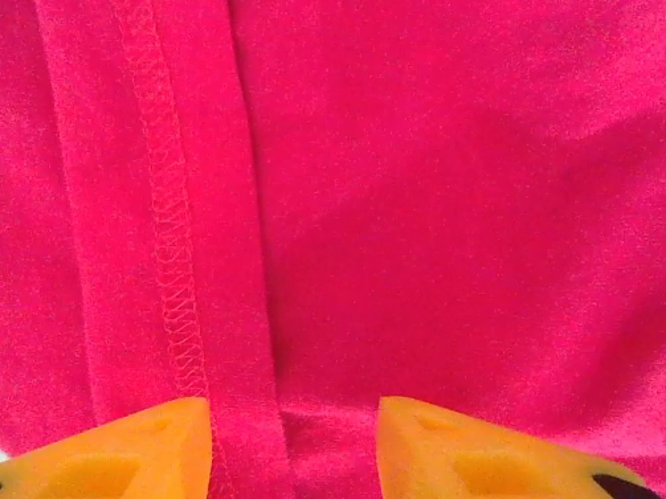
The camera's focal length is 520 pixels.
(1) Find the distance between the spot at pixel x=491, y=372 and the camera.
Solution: Approx. 4.6 inches
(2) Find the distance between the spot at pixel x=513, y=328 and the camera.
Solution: Approx. 4.5 inches
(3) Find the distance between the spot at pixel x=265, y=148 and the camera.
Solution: Approx. 4.1 inches
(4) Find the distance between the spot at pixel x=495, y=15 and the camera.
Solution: Approx. 3.7 inches
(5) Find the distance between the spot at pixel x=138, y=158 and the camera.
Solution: Approx. 4.1 inches
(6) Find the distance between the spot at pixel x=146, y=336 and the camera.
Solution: Approx. 4.6 inches
